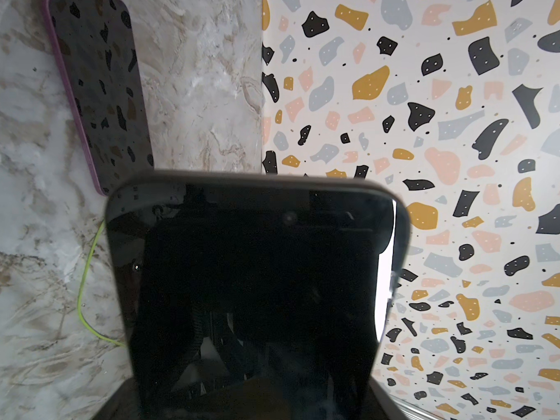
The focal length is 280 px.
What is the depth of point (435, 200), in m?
0.52
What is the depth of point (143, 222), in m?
0.07
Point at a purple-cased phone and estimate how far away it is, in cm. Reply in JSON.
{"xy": [89, 25], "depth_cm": 21.5}
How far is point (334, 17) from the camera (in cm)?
43.6
